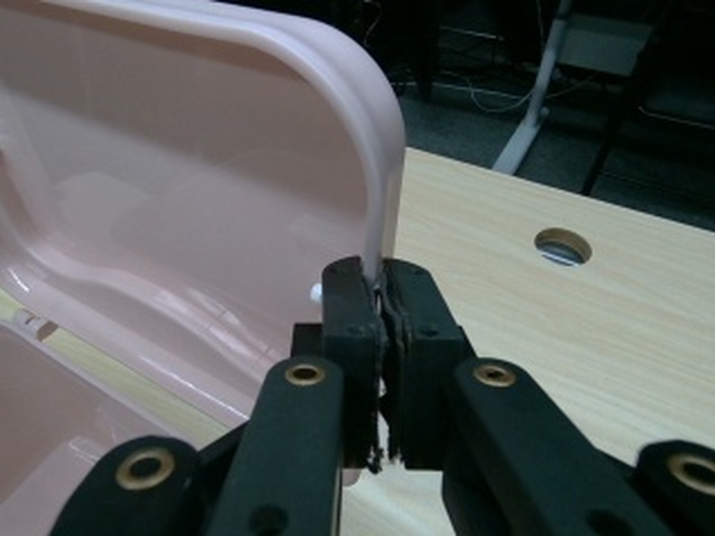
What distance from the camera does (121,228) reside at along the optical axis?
0.692 feet

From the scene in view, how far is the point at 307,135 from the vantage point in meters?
0.12

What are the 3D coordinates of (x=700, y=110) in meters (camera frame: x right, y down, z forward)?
(0.713, -0.329, 1.047)

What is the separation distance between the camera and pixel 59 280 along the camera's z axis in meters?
0.24

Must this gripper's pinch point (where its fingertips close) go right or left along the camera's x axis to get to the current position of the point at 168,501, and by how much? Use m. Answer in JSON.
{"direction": "left", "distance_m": 0.022}

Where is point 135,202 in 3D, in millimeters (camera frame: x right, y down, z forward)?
(-92, -27, 195)

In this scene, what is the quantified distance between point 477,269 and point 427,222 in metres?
0.07

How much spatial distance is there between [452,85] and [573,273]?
1.70 meters

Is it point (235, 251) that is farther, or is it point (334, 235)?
point (235, 251)

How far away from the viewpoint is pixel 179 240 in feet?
0.64

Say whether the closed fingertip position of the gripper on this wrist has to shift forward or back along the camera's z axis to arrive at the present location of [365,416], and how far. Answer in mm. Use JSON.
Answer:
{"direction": "back", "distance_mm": 35}

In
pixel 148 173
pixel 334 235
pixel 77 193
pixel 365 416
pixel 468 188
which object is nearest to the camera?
pixel 365 416

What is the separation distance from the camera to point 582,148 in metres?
1.66

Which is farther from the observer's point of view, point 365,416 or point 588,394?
point 588,394

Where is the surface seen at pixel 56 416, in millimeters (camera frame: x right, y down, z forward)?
(-188, 93, 292)

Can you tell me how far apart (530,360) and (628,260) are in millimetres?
155

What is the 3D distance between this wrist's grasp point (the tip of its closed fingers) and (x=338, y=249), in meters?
0.04

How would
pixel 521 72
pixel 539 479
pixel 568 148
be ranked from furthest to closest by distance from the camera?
1. pixel 521 72
2. pixel 568 148
3. pixel 539 479

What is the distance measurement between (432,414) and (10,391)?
0.28m

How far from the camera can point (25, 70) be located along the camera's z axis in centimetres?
17.6

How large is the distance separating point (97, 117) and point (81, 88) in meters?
0.01

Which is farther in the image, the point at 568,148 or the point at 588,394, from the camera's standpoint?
the point at 568,148

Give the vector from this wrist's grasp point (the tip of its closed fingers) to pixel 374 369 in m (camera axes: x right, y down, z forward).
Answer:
(0.000, 0.010, -0.034)

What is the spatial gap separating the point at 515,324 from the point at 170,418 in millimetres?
270

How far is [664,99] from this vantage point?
1073mm

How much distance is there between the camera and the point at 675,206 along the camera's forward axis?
57.94 inches

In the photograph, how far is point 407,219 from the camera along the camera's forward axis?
1.571 ft
